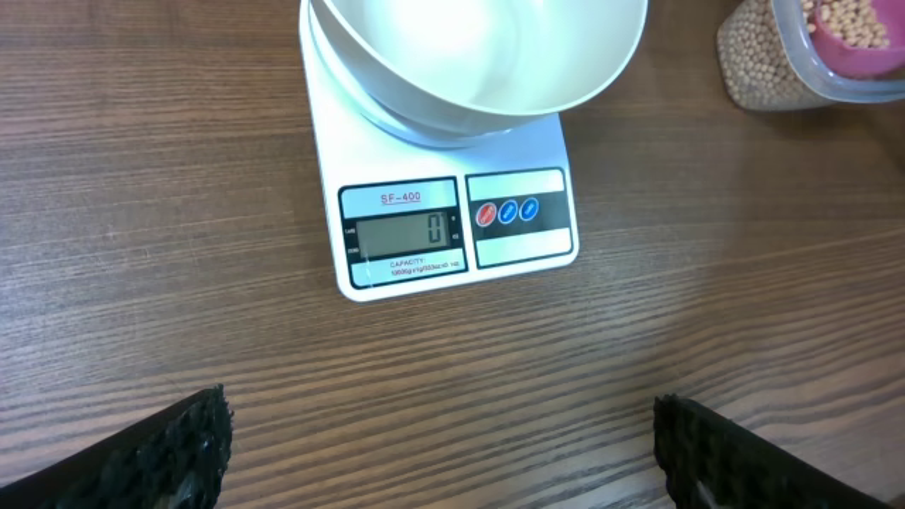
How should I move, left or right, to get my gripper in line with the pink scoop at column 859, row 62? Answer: right
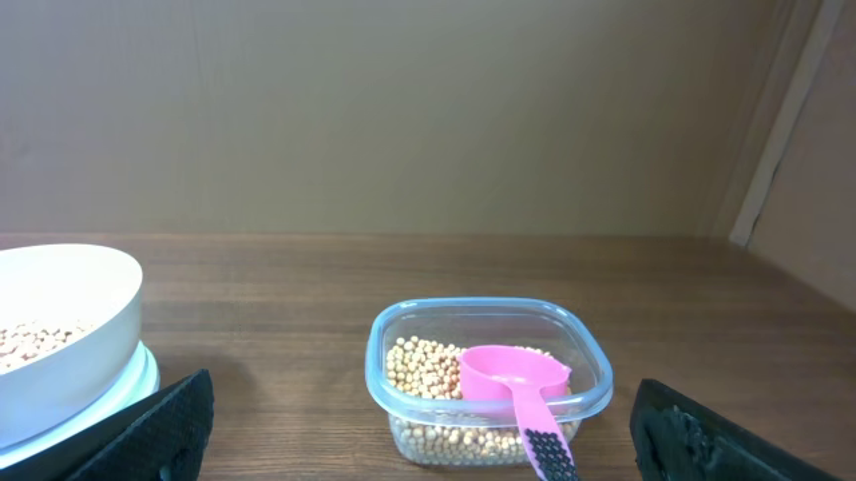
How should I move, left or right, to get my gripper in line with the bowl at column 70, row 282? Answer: left
